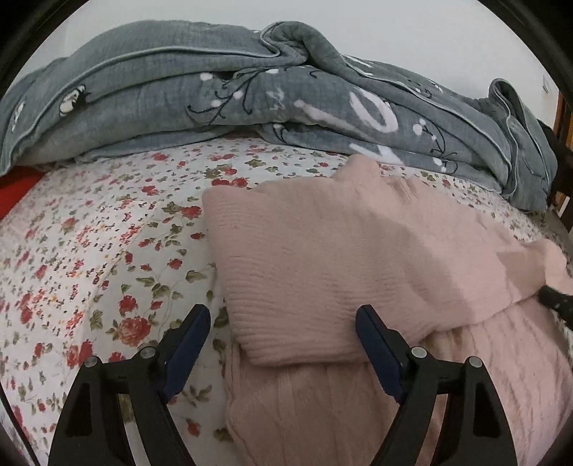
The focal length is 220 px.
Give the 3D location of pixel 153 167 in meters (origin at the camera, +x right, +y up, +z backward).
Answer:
(-0.188, 0.117, -0.263)

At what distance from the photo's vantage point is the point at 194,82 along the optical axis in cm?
23.9

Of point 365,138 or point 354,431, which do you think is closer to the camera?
point 354,431

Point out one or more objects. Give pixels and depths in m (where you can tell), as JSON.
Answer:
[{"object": "floral bed sheet", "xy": [90, 251]}, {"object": "pink ribbed knit sweater", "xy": [322, 258], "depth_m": 0.136}, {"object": "rumpled grey quilt", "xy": [251, 93], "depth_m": 0.261}]

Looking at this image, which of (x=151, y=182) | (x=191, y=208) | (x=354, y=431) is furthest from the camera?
(x=151, y=182)

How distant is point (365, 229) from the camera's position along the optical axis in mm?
167

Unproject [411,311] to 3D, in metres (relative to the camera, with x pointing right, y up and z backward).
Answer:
(0.075, -0.037, -0.110)

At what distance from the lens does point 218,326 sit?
0.12 m

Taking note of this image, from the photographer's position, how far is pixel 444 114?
0.894 ft

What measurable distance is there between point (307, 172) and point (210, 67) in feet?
0.75

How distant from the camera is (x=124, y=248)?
0.482 ft

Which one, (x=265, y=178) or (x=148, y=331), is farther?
(x=265, y=178)

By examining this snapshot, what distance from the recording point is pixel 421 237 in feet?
0.56

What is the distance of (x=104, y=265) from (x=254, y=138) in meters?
0.31

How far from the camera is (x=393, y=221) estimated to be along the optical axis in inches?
7.17

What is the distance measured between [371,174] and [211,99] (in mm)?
252

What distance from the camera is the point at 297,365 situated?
3.76 inches

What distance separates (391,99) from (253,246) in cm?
36.5
